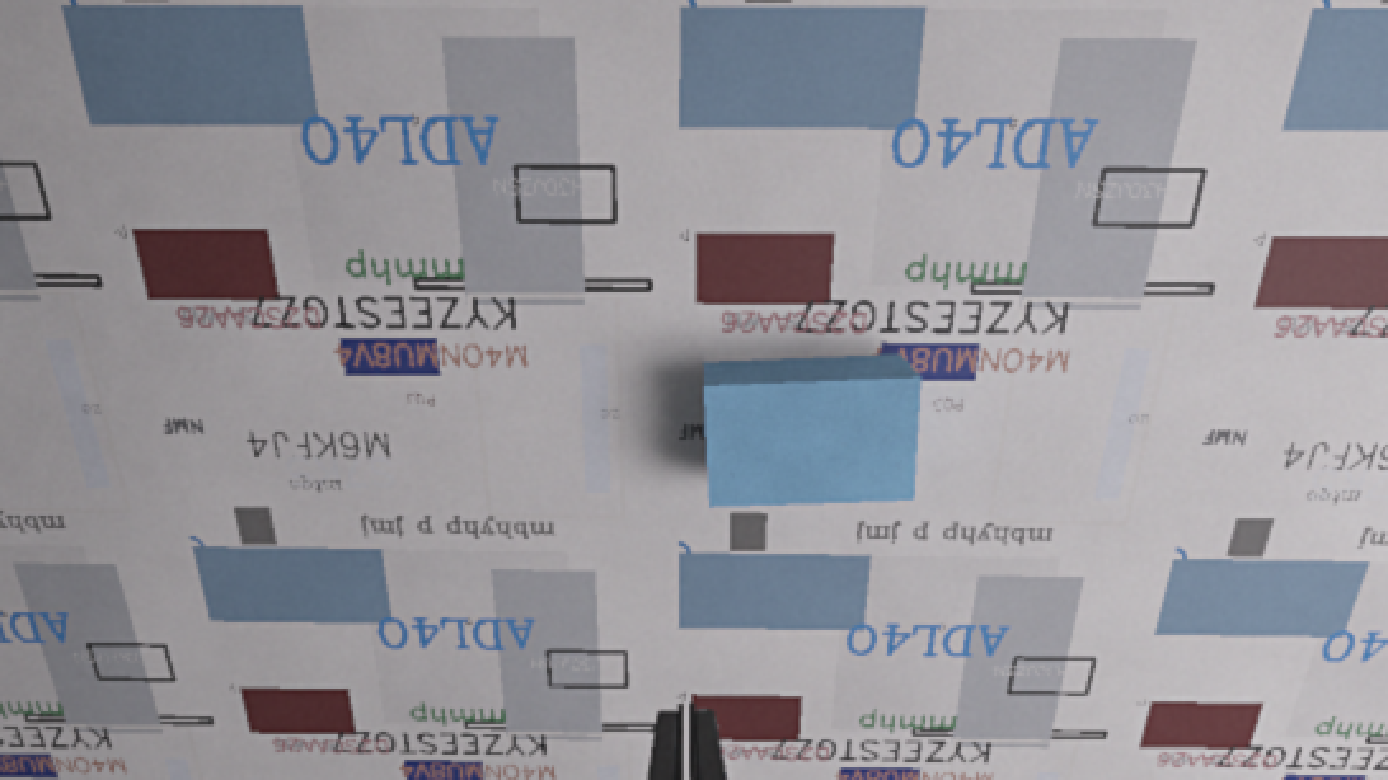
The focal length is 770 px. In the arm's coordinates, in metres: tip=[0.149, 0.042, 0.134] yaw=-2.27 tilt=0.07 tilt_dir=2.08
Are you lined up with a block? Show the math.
Block: at (812, 430)
Where the gripper would land: (692, 375)
Error right in the image ≈ 0.032 m
Error up in the image ≈ -0.008 m
Image right, in the arm's axes = (cos(yaw), sin(yaw)) = (cos(-2.27), sin(-2.27)) = (-0.644, -0.765)
Image up, in the arm's axes = (-sin(yaw), cos(yaw)) = (0.765, -0.644)
Move = error right × image right + error up × image up = 0.032 × (-0.644, -0.765) + (-0.008) × (0.765, -0.644) = (-0.027, -0.019) m
New position = tip + move = (0.149, 0.042) + (-0.027, -0.019) = (0.122, 0.023) m
Length of the move = √((-0.027)² + (-0.019)²) = 0.033 m
Lined up (within 0.02 m)? 0.033 ≥ 0.02, so no
